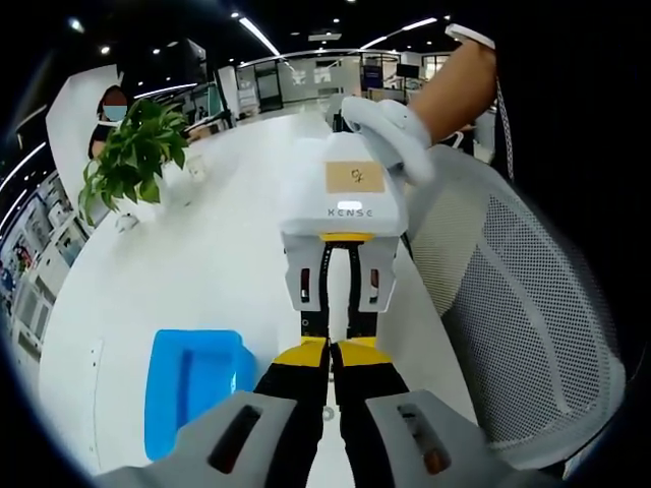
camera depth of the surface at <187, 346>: 8 inches.
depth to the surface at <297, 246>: 6 inches.
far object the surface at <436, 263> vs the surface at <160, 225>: The surface at <160, 225>.
